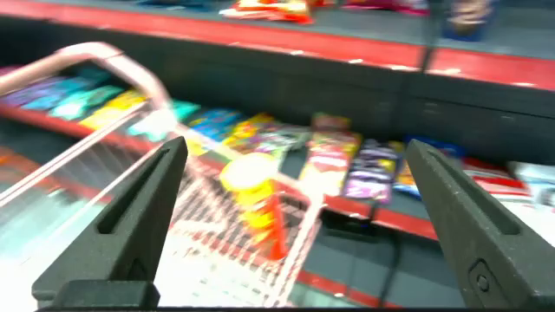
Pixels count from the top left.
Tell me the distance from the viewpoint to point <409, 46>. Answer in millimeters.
438 millimeters

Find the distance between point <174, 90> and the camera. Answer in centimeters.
110.5 centimeters

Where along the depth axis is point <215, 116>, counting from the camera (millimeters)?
979 millimeters

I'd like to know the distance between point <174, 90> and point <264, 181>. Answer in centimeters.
86.7 centimeters

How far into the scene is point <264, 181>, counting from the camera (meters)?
0.388 meters

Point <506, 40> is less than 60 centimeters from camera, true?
yep

